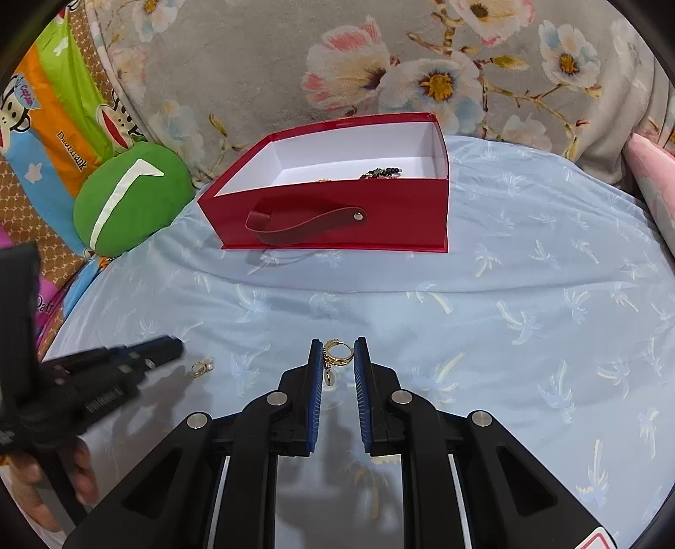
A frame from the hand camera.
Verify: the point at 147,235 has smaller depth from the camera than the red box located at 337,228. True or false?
False
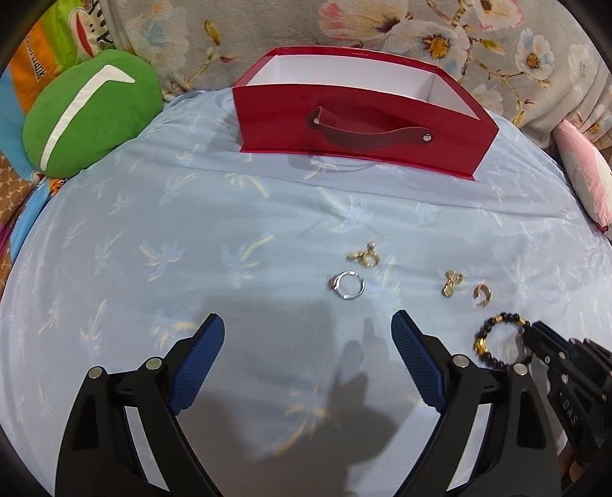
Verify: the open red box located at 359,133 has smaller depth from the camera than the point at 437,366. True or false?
False
